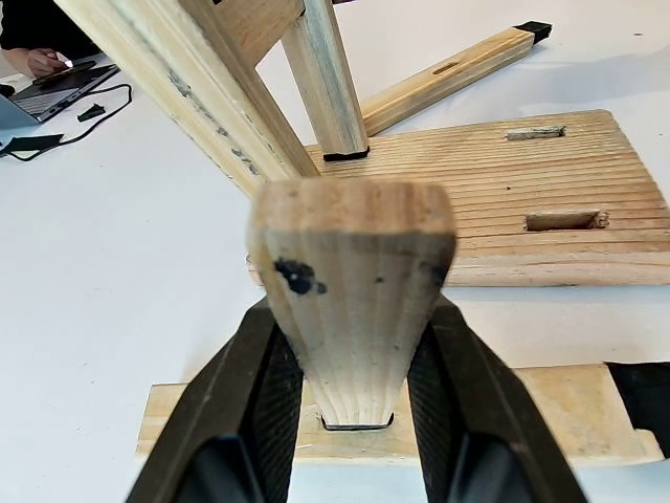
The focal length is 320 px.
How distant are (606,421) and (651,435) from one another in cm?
1.4

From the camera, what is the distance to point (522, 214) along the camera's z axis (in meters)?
0.18

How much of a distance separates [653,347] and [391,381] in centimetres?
14.4

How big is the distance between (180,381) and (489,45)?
412 mm

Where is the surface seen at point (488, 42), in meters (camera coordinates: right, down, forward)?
(0.150, -0.238, 0.330)

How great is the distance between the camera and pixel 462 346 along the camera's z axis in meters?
0.07

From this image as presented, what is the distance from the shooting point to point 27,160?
0.48 m

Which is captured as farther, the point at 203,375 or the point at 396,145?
the point at 396,145

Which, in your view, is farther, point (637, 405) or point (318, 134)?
point (318, 134)

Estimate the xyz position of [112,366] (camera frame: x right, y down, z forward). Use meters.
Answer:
(-0.154, 0.063, 0.211)

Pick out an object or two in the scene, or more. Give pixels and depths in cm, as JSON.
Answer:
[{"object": "dark blot", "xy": [298, 275], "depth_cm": 5.4}]

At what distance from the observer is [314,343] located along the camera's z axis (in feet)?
0.22

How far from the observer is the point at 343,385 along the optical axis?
8.6cm

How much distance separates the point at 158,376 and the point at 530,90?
395 millimetres

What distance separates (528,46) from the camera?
334 mm

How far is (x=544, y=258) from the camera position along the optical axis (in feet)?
0.54

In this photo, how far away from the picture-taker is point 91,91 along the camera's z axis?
62.6 centimetres

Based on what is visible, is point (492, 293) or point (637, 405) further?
point (492, 293)
